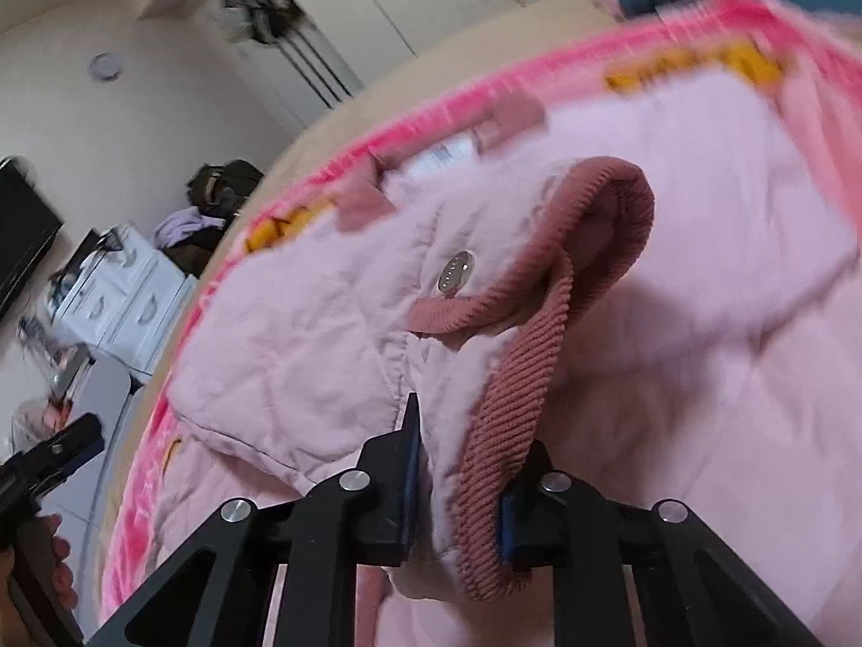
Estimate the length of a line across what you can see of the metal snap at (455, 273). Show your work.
Physical span ≈ 1.5 cm
Endpoints: (442, 296), (470, 251)
Span in the image = sqrt((470 - 442)^2 + (296 - 251)^2) = 53 px
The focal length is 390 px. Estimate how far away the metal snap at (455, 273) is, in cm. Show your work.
Distance = focal length * physical span / span in the image = 390 * 1.5 / 53 = 11.0 cm
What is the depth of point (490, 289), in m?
0.09
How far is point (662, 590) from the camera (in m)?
0.05
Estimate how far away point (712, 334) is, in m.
0.13
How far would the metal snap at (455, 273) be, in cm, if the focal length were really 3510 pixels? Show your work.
Distance = focal length * physical span / span in the image = 3510 * 1.5 / 53 = 99.3 cm
